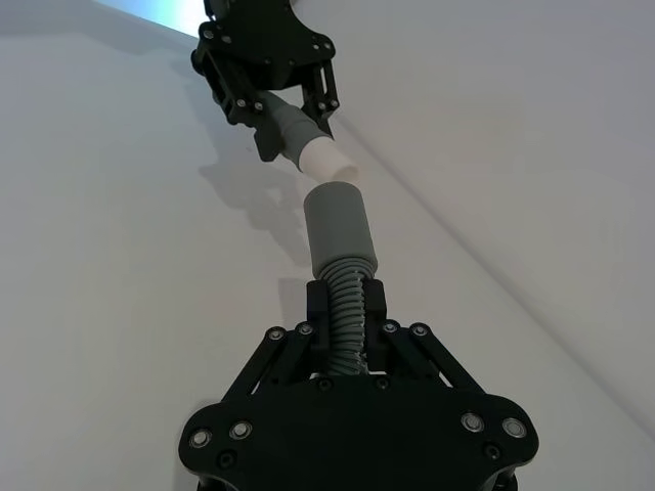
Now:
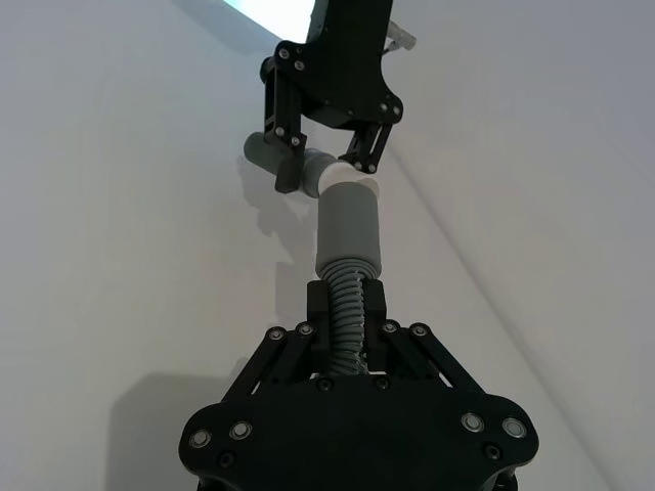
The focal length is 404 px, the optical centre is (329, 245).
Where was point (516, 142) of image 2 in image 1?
[455, 95]
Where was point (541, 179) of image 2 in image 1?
[486, 125]
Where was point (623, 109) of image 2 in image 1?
[544, 42]
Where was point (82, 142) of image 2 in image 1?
[27, 195]
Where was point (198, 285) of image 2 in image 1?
[168, 303]
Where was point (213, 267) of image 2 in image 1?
[180, 282]
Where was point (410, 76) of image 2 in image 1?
[344, 54]
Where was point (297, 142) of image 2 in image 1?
moved
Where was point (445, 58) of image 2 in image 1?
[372, 29]
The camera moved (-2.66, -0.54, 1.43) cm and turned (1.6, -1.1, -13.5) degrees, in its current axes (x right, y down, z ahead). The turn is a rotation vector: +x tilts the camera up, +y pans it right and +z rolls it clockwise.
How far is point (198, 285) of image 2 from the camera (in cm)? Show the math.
Match in image 1: (168, 303)
Lens distortion: small
Without the rotation = (168, 303) rotated by (-1.6, 1.1, 13.5) degrees = (166, 276)
Disparity in x = 166 - 198 = -32 px
Pixels from centre = 166 - 329 = -163 px
Depth = (focal length · move right - pixels from centre · move ahead) / disparity = (404 · (-2.66) - (-163) · 1.43) / (-32) = (-1074.64 - (-233.09)) / (-32) = -841.55 / (-32) = 26.3 cm
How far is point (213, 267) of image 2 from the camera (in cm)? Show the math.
Match in image 1: (180, 282)
Lens distortion: small
Without the rotation = (180, 282) rotated by (-1.6, 1.1, 13.5) degrees = (183, 258)
Disparity in x = 183 - 213 = -30 px
Pixels from centre = 183 - 329 = -146 px
Depth = (focal length · move right - pixels from centre · move ahead) / disparity = (404 · (-2.66) - (-146) · 1.43) / (-30) = (-1074.64 - (-208.78)) / (-30) = -865.86 / (-30) = 28.9 cm
